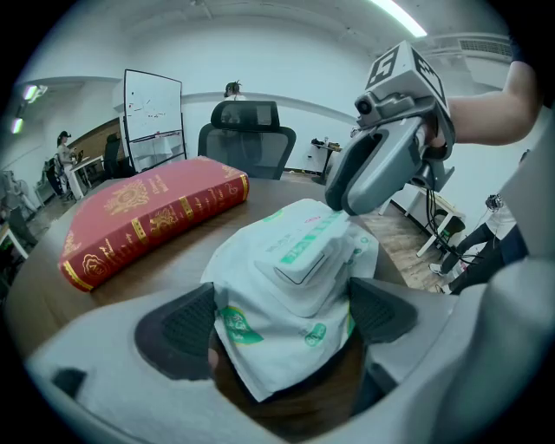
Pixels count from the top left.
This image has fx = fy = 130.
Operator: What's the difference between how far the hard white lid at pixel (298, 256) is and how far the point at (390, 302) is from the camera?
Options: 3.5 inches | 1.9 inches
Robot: 1.9 inches
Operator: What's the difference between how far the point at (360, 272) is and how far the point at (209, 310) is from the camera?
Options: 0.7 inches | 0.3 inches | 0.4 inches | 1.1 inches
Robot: 1.1 inches
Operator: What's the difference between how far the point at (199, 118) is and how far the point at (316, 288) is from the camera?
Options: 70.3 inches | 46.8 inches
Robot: 70.3 inches
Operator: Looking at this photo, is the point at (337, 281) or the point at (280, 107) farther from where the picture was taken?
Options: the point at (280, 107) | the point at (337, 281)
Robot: the point at (280, 107)
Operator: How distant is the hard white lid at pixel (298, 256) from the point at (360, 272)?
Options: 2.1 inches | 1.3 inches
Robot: 2.1 inches
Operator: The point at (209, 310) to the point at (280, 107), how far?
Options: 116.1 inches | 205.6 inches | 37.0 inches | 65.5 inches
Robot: 116.1 inches
